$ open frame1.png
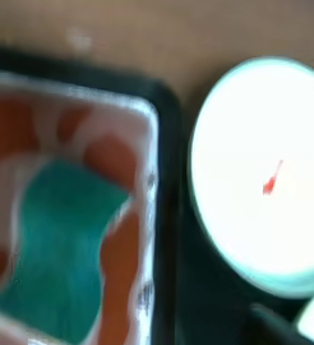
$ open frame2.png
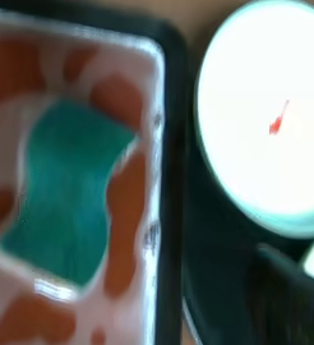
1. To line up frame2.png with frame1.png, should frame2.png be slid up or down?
down
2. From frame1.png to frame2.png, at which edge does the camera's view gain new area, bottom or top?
bottom
